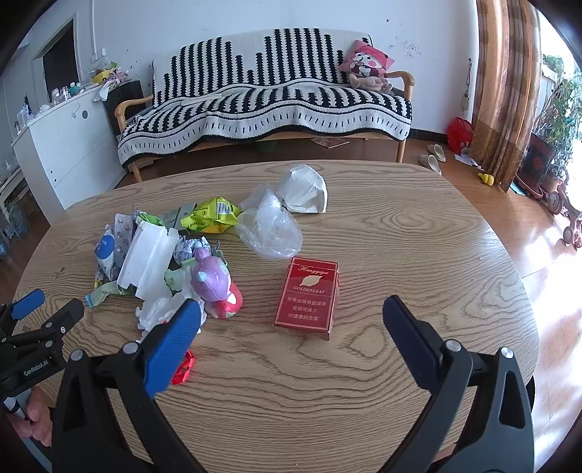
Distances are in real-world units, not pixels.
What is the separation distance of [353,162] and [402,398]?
1.471 feet

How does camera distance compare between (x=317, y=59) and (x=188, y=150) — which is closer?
(x=188, y=150)

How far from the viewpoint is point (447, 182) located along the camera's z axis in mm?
413

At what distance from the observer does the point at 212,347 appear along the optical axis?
0.208 m

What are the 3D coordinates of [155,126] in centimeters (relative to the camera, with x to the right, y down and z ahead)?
(-71.6, -58.4, 90.2)

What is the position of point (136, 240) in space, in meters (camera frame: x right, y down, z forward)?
(-0.204, 0.003, 0.242)

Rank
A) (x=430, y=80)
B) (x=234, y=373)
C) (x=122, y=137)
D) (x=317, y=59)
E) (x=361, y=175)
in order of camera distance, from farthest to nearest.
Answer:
(x=430, y=80) → (x=317, y=59) → (x=122, y=137) → (x=361, y=175) → (x=234, y=373)

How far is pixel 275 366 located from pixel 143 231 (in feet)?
0.750

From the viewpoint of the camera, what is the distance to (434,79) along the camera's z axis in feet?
4.251

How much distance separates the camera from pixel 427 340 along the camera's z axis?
67 mm

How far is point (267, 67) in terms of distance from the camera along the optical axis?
3.787 ft

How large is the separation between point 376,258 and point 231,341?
20.4cm

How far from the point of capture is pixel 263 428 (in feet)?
0.487

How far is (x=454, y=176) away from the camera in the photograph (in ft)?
4.167

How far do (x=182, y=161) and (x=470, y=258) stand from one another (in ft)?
6.011

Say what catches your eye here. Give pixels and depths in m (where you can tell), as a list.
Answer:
- red cigarette box (309, 295): 0.224 m
- clear plastic bag (273, 226)
- purple toy (211, 284): 0.187 m
- small red scrap (184, 368)

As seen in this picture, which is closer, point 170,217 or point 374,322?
point 374,322

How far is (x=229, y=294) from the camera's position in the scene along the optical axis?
213mm
